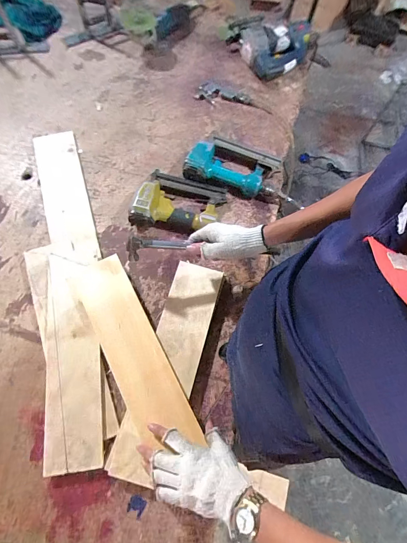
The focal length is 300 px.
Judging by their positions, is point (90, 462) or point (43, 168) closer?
point (90, 462)

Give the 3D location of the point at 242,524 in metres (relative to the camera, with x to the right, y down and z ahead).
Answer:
(0.051, 0.333, 0.401)

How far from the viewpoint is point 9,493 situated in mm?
501

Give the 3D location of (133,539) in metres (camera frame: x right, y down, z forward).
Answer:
(-0.114, 0.434, 0.494)

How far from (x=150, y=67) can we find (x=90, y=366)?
83.9 cm

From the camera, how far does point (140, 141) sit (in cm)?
78.1

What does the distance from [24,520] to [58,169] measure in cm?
70.2

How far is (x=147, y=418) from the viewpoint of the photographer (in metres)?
0.51

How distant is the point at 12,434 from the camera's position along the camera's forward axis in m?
0.54

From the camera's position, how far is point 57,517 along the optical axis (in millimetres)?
495

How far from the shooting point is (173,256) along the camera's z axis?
2.241ft

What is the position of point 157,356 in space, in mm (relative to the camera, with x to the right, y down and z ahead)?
(-86, 158, 563)

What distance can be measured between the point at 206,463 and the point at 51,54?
3.726 feet

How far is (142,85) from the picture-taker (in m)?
0.87

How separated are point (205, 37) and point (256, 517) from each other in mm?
1103

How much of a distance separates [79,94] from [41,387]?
76.1 centimetres

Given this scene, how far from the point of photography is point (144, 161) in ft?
2.50

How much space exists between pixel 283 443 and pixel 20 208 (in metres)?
0.71

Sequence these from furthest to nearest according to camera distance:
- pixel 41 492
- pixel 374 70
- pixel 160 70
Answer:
pixel 374 70
pixel 160 70
pixel 41 492

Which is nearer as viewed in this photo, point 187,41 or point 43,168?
point 43,168

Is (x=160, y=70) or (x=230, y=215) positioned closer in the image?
(x=230, y=215)

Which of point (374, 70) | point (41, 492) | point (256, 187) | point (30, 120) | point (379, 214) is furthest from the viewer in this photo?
point (374, 70)

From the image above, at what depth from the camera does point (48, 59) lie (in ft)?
2.95
